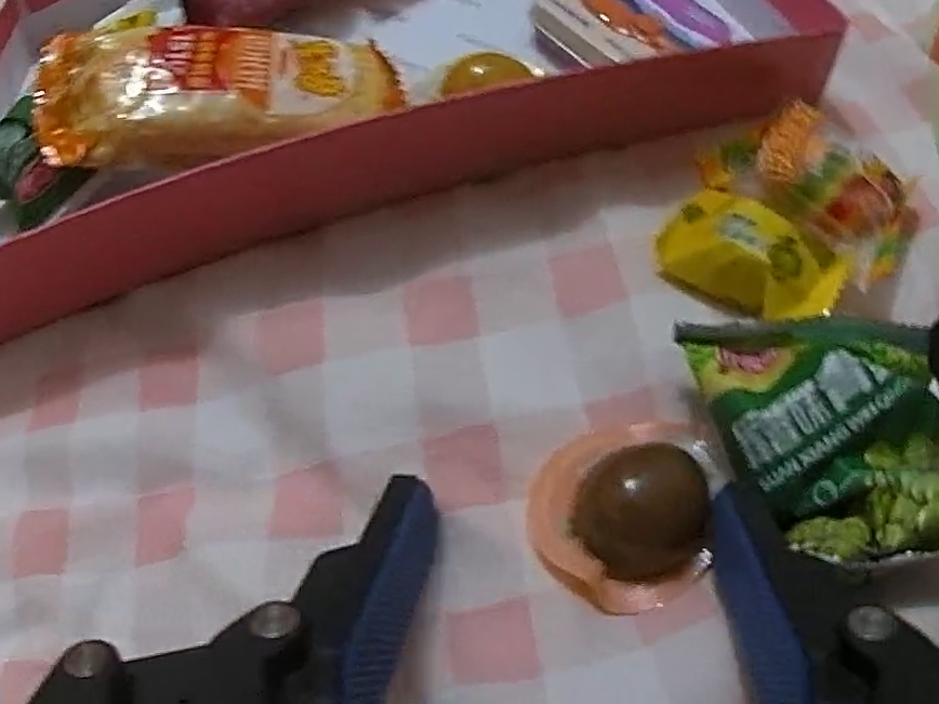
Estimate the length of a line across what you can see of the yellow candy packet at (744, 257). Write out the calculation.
Real span ≈ 4.4 cm
Endpoints: (667, 219), (835, 303)
Apparent span = √((835 − 667)² + (303 − 219)²) = 188 px
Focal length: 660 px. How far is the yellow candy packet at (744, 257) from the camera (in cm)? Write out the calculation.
Depth = focal length × real span ÷ apparent span = 660 × 4.4 ÷ 188 = 15.4 cm
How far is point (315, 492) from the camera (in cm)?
12.3
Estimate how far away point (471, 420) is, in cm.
13.4
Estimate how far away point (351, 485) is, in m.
0.12
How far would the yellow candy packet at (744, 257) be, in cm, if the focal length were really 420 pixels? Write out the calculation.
Depth = focal length × real span ÷ apparent span = 420 × 4.4 ÷ 188 = 9.8 cm
